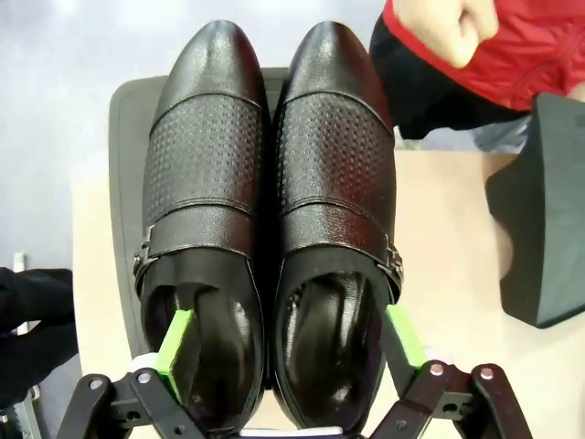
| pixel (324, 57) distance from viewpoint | 18.3 cm. |
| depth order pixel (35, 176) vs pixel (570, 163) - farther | Pixel (35, 176). |
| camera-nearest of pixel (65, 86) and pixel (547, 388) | Pixel (547, 388). |
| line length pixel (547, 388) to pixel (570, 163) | 30.5 cm. |
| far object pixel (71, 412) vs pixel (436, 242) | Pixel (436, 242). |
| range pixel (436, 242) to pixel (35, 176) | 156.6 cm. |
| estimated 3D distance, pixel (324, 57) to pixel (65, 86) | 163.0 cm. |
